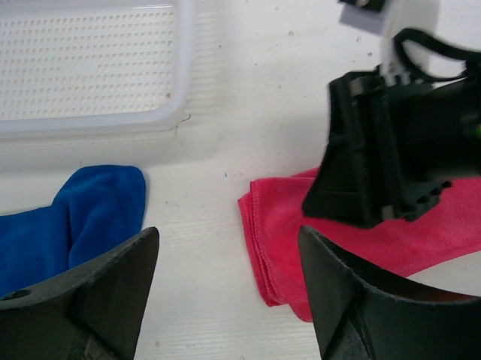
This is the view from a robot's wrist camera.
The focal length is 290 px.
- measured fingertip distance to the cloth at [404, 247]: 25.4 cm
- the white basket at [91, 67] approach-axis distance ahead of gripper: 29.9 cm
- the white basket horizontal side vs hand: Left
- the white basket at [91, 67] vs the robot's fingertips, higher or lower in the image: Higher
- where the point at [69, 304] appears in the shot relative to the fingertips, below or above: Below
